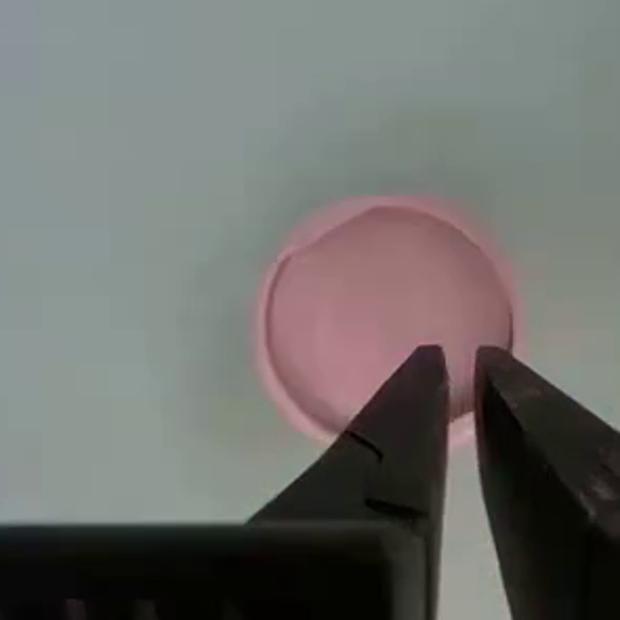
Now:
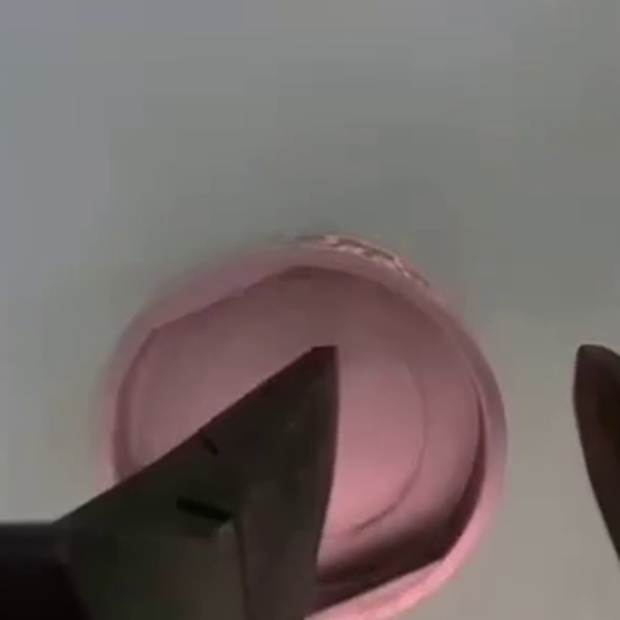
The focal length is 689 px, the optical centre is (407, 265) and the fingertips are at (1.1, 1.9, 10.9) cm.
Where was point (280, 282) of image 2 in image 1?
[368, 216]
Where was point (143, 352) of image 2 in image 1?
[278, 277]
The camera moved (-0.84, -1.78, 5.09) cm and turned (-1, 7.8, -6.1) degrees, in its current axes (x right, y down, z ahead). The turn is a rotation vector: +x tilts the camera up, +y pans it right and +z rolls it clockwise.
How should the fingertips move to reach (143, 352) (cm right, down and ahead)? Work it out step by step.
Match in image 1: (278, 277)
Lens distortion: small
Corrected for the turn = (278, 277) rotated by (1, -7.8, 6.1) degrees = (178, 246)
Shift in y = 246 - 352 = -106 px
Pixels from centre = 246 - 265 = -19 px
Depth = (focal length * move down - pixels from centre * move ahead) / shift = (689 * (-1.78) - (-19) * 5.09) / (-106) = (-1226.42 - (-96.71)) / (-106) = -1129.71 / (-106) = 10.7 cm
Right of the camera = (x - centre x) * depth / focal length = (143 - 407) * 10.7 / 689 = -4.1 cm
Down from the camera = (y - centre y) * depth / focal length = (352 - 265) * 10.7 / 689 = 1.4 cm
Offset = (right, down, depth) - fingertips = (-4.1, 1.4, 10.7) - (1.1, 1.9, 10.9) = (-5.2, -0.5, -0.2) cm
Between the fingers? no
